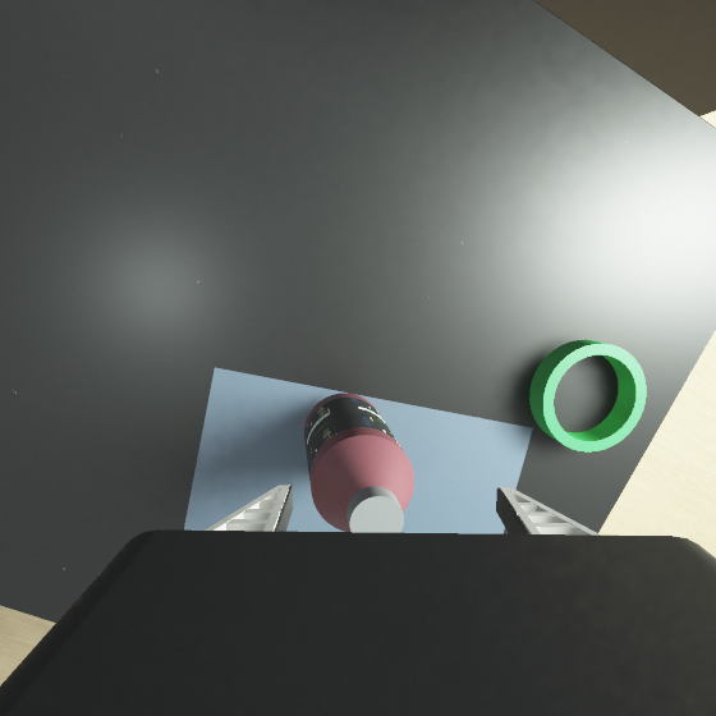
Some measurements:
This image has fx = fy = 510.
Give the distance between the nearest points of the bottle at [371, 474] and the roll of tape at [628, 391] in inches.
5.3
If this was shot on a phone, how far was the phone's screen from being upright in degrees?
77
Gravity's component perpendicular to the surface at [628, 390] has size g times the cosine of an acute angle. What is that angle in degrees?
90
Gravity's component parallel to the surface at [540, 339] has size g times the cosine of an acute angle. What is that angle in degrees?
90
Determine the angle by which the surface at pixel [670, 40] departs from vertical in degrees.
0
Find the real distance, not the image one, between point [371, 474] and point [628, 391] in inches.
11.0
